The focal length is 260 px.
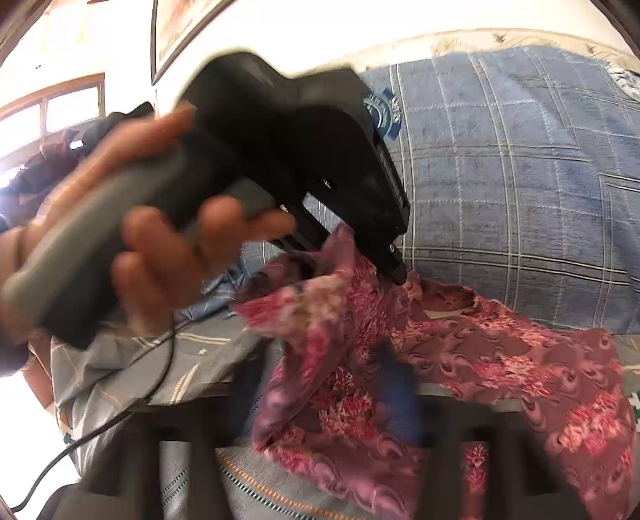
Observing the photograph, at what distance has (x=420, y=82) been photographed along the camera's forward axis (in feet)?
1.144

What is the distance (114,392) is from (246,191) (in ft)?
1.327

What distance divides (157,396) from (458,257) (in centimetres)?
45.7

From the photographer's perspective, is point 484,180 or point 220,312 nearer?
point 484,180

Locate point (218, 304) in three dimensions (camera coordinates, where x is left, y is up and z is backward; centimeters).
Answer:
(21.0, -9.1, -50.1)

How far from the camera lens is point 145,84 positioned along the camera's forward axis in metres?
1.134

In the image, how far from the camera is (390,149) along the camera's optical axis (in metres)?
0.385

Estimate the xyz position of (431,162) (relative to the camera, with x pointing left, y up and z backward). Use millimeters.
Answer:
(-170, 150, -351)

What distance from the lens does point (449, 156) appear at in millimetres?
335

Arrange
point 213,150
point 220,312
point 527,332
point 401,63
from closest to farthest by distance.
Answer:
point 213,150 → point 527,332 → point 401,63 → point 220,312

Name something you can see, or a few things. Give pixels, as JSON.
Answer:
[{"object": "black cable", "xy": [111, 424]}]

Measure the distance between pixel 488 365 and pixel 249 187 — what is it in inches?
9.76

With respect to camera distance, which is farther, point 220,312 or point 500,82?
point 220,312

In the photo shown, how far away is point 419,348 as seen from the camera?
24.8cm

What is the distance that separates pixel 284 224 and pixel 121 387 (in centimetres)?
40.1

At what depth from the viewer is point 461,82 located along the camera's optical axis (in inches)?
12.21

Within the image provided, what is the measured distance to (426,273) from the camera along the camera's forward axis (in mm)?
364

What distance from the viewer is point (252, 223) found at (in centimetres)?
10.0
